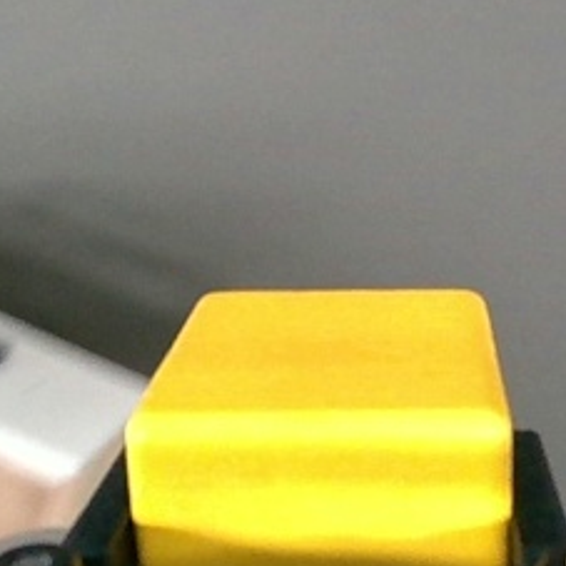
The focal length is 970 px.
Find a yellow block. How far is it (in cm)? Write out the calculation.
Location: (317, 435)
Edge pixels: (133, 517), (509, 517)
Size in the image = 509 - 133 = 376 px
Real size: about 4.8 cm
Depth = focal length * real size / size in the image = 970 * 4.8 / 376 = 12.4 cm
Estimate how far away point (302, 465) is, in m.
0.119
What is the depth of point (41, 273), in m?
0.581
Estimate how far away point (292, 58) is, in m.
0.529
